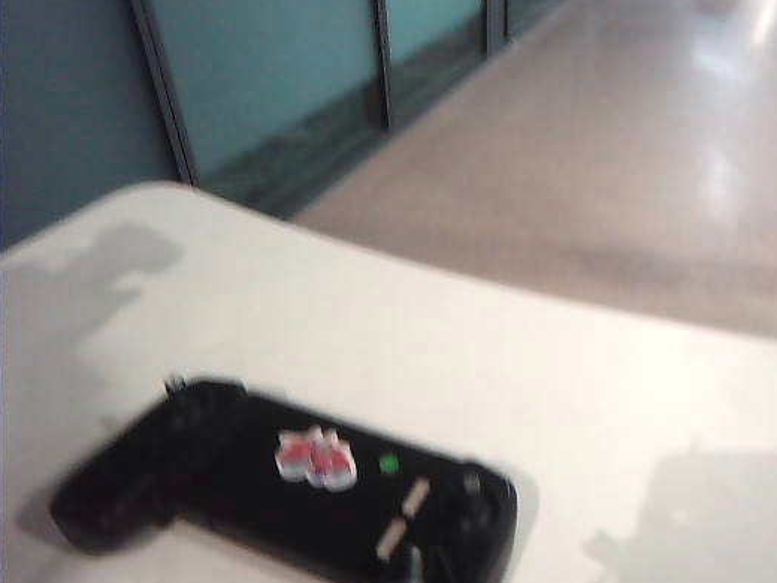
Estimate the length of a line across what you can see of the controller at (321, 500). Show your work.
True size ≈ 21.4 cm
Opposite edges: (96, 454), (512, 539)
Size in pixels = √((512 - 96)² + (539 - 454)²) = 425 px
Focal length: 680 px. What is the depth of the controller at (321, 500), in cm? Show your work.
Distance from the camera = focal length × true size / size in pixels = 680 × 21.4 / 425 = 34.2 cm
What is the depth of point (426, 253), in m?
1.836
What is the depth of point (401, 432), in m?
0.409
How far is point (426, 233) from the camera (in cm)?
191.6
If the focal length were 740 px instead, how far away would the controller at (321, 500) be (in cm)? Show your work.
Distance from the camera = focal length × true size / size in pixels = 740 × 21.4 / 425 = 37.3 cm
